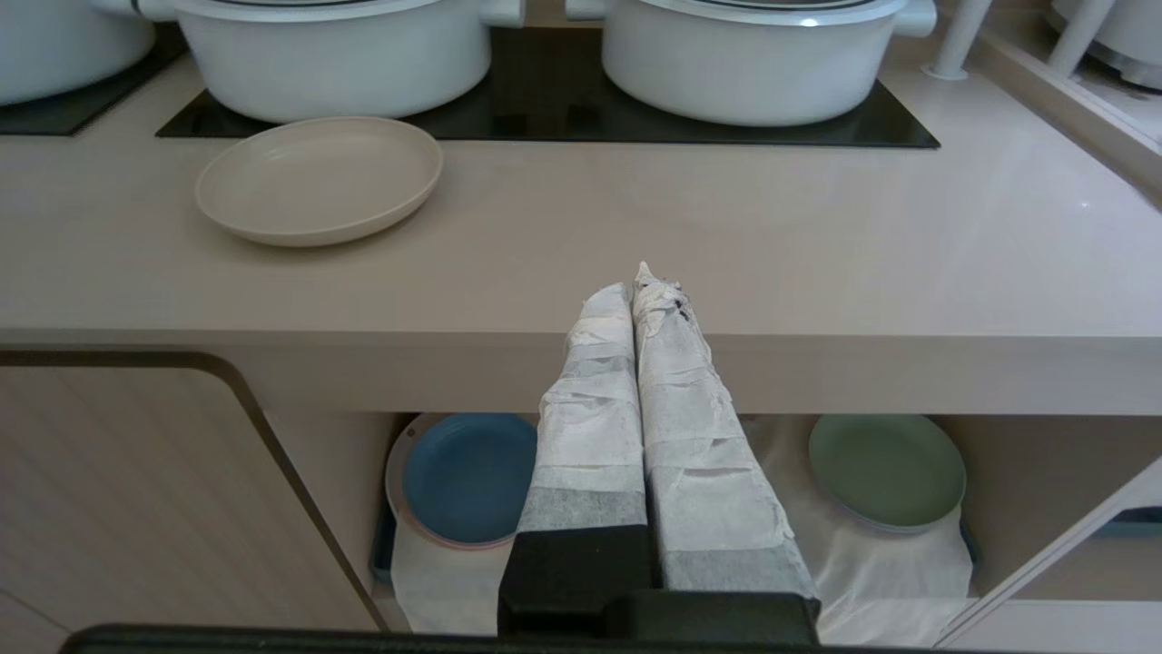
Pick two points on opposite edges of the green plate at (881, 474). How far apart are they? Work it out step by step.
Physical size ≈ 19.0 cm
Endpoints: (812, 474), (967, 474)
Apparent size = 967 − 812 = 155 px
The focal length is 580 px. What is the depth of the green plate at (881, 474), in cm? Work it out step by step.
Depth = focal length × physical size ÷ apparent size = 580 × 19.0 ÷ 155 = 71.1 cm
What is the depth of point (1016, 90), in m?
0.673
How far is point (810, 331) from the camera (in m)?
0.387
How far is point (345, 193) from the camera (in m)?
0.488
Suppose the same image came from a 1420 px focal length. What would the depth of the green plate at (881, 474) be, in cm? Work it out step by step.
Depth = focal length × physical size ÷ apparent size = 1420 × 19.0 ÷ 155 = 174.1 cm
